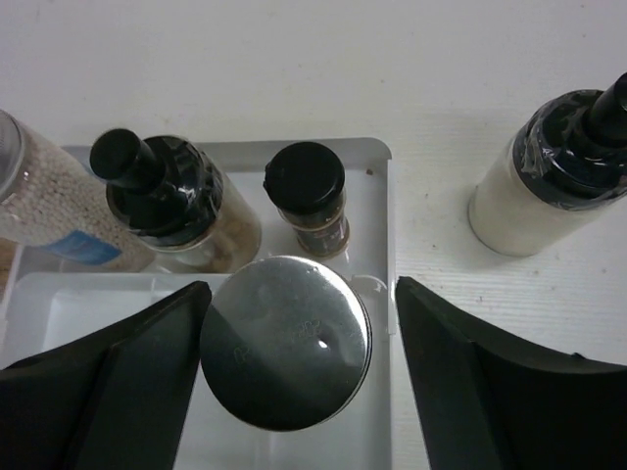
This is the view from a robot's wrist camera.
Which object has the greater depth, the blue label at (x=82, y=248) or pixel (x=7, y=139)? the blue label at (x=82, y=248)
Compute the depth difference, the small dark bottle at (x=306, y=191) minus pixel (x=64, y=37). around -7.8in
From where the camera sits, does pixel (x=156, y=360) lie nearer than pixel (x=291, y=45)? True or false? true
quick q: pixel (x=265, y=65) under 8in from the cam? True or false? false
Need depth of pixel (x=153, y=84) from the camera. around 14.1in
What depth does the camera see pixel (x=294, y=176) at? around 7.7in
